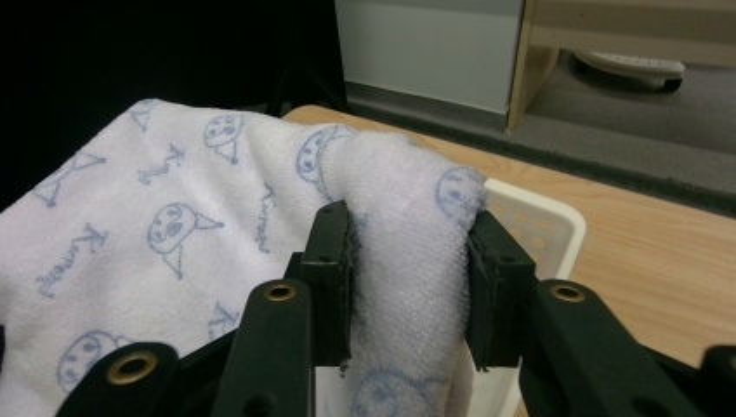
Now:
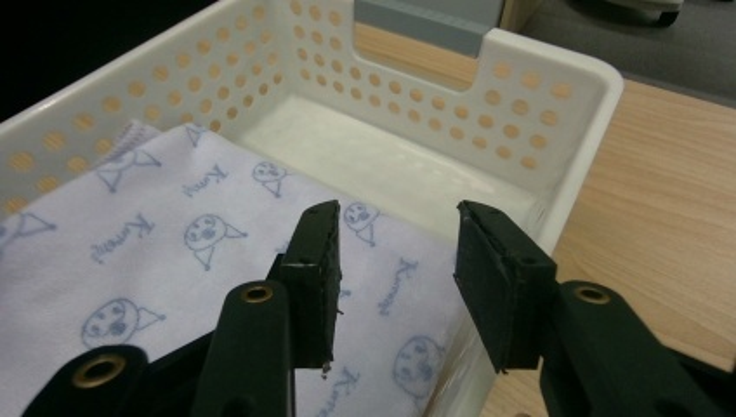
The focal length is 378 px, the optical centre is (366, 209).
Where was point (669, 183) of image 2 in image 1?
[651, 282]
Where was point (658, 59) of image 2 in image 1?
[669, 123]
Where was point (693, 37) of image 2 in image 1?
[700, 100]
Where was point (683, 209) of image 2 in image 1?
[663, 306]
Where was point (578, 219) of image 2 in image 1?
hidden
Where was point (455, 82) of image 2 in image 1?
hidden
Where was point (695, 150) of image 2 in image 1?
[672, 251]
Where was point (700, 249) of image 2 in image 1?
[679, 343]
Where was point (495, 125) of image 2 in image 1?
hidden
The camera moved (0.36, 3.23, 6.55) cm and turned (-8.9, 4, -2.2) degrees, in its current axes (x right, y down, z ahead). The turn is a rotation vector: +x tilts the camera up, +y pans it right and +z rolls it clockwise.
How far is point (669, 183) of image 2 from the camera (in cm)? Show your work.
Match in image 1: (651, 282)
Lens distortion: small
Without the rotation = (651, 282) rotated by (8.9, -4, 2.2) degrees = (605, 230)
Disparity in x = 605 - 669 = -64 px
Pixels from centre = 605 - 366 = 239 px
Depth = (focal length × move right - pixels from centre × move ahead) / disparity = (378 × 0.36 - 239 × 6.55) / (-64) = (136.08 - 1565.45) / (-64) = -1429.37 / (-64) = 22.3 cm
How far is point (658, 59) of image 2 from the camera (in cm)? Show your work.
Match in image 1: (669, 123)
Lens distortion: small
Without the rotation = (669, 123) rotated by (8.9, -4, 2.2) degrees = (644, 76)
Disparity in y = 76 - 59 = 17 px
Pixels from centre = 76 - 209 = -133 px
Depth = (focal length × move down - pixels from centre × move ahead) / disparity = (378 × 3.23 - (-133) × 6.55) / 17 = (1220.94 - (-871.15)) / 17 = 2092.09 / 17 = 123.1 cm
